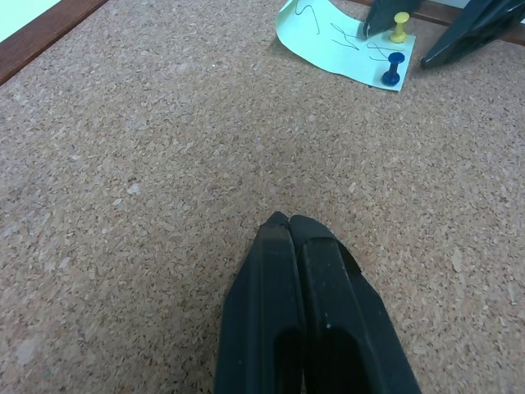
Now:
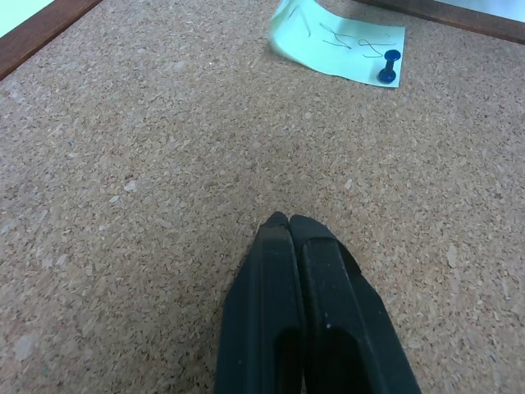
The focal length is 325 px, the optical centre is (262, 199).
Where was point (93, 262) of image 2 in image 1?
[95, 265]
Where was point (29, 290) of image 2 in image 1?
[32, 293]
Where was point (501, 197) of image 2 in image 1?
[506, 201]
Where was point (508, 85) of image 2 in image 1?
[512, 88]
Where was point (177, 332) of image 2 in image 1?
[180, 337]
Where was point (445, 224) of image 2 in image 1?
[449, 228]
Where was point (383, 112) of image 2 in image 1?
[387, 114]
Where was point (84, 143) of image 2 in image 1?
[87, 145]
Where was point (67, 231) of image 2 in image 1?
[70, 234]
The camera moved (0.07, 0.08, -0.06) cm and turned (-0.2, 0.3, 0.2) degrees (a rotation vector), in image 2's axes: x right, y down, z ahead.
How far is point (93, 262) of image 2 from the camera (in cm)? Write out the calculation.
Same point in image 1: (95, 265)
Lens distortion: small
With the camera's turn undone = (95, 265) rotated by (0.2, -0.3, -0.2) degrees = (93, 265)
Disparity in y = 265 - 262 = 3 px, too small to triangulate
Estimated depth ≈ 9.7 cm
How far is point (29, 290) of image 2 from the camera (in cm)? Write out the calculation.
Same point in image 1: (32, 293)
Lens distortion: small
With the camera's turn undone = (32, 293) rotated by (0.2, -0.3, -0.2) degrees = (30, 293)
Disparity in y = 293 - 290 = 3 px, too small to triangulate
Estimated depth ≈ 9.1 cm
